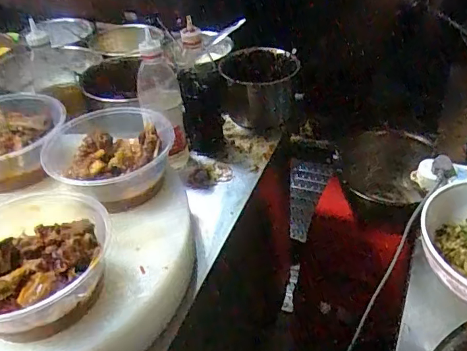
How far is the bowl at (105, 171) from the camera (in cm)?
66.6
